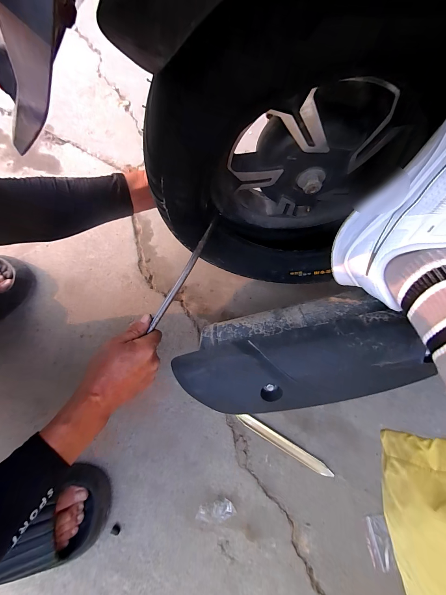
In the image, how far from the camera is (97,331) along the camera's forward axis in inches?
19.24

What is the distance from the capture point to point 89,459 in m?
0.427

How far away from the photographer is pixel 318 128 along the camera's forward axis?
25.9cm

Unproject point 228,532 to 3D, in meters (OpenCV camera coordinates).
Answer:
(0.009, 0.385, 0.402)

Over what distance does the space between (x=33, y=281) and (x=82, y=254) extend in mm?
110

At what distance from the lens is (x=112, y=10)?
181mm

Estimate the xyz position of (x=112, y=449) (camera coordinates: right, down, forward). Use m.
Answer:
(-0.195, 0.267, 0.430)

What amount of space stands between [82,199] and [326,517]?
640 millimetres

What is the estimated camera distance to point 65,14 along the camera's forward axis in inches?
9.54

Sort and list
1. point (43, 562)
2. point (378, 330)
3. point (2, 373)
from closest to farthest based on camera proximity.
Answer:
point (378, 330)
point (43, 562)
point (2, 373)

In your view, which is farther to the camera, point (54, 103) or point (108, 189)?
point (54, 103)

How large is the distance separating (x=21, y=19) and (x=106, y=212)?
0.264 metres

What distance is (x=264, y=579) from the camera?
0.384m

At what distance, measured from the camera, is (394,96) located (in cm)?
24.1

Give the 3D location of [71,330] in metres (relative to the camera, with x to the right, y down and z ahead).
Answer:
(-0.302, 0.065, 0.487)

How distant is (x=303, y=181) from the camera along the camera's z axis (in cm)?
33.2

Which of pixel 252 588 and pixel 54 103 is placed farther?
pixel 54 103

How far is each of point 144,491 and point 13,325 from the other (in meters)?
0.397

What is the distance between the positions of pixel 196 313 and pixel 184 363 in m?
0.175

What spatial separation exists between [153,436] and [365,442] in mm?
381

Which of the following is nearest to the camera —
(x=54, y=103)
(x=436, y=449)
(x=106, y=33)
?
(x=436, y=449)

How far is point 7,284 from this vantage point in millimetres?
483
